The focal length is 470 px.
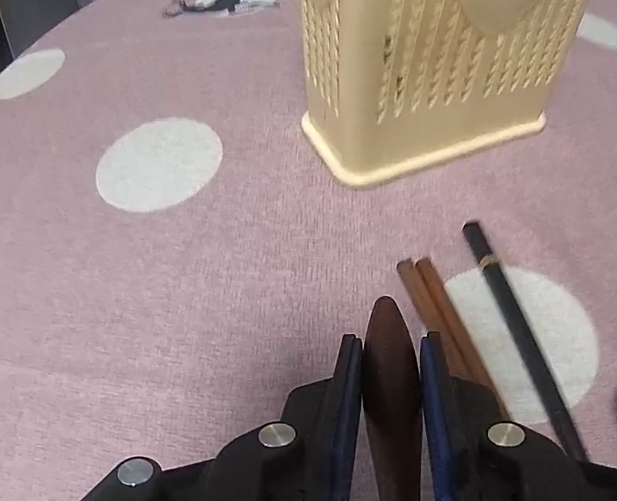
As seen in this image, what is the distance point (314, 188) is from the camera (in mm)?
216

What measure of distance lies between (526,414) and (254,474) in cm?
11.6

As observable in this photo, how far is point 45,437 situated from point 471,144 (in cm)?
23.7

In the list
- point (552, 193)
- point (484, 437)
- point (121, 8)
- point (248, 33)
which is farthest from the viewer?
point (121, 8)

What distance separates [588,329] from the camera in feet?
0.533

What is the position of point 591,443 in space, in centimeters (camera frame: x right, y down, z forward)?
(9.8, 7.2, 13.5)

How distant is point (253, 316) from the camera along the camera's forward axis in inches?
6.98

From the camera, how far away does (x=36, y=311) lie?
18.1 cm

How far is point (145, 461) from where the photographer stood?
72 mm

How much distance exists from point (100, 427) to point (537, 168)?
0.234m

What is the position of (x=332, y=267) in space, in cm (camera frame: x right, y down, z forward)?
(1.0, 0.7, 18.9)

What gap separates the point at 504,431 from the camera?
0.240ft

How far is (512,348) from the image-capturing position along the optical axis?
161 millimetres

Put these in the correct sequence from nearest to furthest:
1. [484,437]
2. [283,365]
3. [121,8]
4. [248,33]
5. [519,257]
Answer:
[484,437] → [283,365] → [519,257] → [248,33] → [121,8]

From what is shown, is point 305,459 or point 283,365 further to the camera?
point 283,365

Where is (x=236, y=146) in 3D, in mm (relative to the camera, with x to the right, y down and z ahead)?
(-38, -53, 236)

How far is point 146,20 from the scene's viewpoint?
13.42 inches

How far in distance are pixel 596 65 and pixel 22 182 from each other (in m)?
0.402

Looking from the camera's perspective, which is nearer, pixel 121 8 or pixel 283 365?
pixel 283 365

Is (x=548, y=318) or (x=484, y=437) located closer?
(x=484, y=437)

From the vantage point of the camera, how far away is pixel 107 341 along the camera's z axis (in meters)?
0.173

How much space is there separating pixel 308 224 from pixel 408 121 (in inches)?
2.48

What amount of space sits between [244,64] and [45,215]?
156mm
